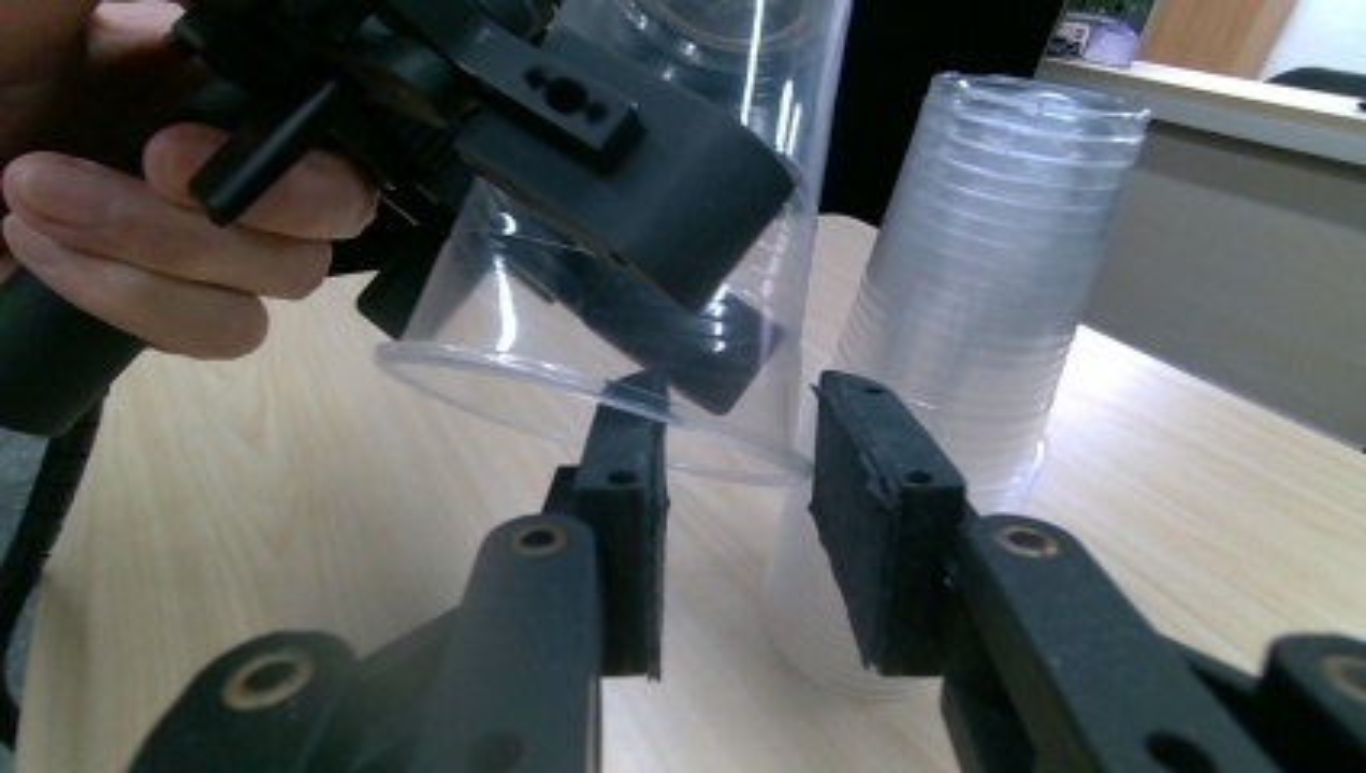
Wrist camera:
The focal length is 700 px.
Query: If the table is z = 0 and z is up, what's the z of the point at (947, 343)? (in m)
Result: It's 0.128 m up.
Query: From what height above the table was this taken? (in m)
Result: It's 0.204 m up.
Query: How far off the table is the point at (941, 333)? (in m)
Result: Its height is 0.130 m.
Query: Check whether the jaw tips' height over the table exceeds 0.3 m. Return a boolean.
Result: False.
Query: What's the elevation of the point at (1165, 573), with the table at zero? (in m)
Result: It's 0.000 m up.
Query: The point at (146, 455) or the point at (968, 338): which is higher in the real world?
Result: The point at (968, 338) is higher.
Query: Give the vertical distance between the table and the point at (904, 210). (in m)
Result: It's 0.154 m up.
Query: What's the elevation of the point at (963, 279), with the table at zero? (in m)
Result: Its height is 0.143 m.
